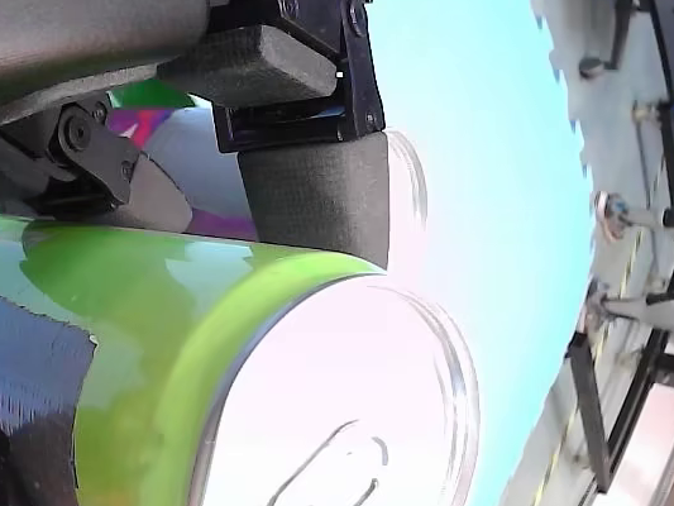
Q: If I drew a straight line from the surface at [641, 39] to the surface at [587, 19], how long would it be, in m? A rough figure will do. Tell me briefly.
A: The distance is about 0.5 metres.
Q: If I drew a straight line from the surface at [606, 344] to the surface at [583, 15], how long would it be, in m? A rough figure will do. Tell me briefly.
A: The distance is about 1.0 metres.
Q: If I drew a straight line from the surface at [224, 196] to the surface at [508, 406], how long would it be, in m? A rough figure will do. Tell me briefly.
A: The distance is about 0.5 metres.
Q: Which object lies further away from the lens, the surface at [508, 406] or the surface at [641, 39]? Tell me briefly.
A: It's the surface at [641, 39].
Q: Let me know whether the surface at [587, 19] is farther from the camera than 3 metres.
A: No
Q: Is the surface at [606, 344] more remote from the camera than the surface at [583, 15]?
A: Yes
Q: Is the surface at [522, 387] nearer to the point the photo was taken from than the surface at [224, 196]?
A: No
